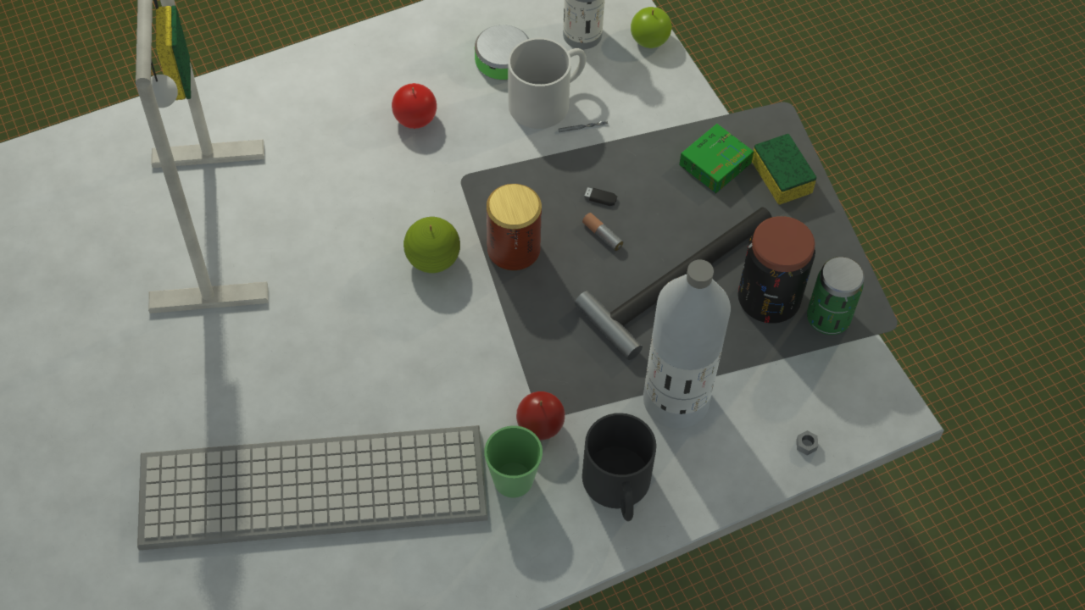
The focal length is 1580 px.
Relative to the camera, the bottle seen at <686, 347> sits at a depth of 1.89 meters.
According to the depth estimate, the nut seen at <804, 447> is 2.04 meters from the camera.
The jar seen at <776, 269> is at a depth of 2.04 meters.
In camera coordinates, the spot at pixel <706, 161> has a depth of 2.26 meters.
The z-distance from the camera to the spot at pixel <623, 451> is 2.04 meters.
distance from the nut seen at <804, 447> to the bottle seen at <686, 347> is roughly 0.26 meters
